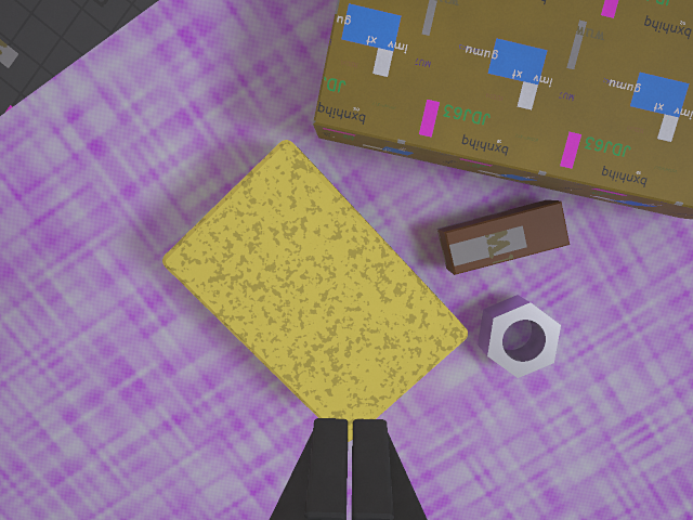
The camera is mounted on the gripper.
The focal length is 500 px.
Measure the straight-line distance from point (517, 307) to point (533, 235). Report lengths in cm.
3.4
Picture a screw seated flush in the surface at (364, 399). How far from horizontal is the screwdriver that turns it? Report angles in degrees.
90
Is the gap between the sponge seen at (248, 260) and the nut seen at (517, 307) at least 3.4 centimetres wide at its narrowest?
no
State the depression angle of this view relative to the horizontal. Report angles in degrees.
81
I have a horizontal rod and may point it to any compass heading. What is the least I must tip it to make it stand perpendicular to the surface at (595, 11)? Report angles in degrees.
90
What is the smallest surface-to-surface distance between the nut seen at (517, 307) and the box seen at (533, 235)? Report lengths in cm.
2.2
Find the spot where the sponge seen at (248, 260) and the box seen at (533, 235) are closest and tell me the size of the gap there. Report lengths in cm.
1.2
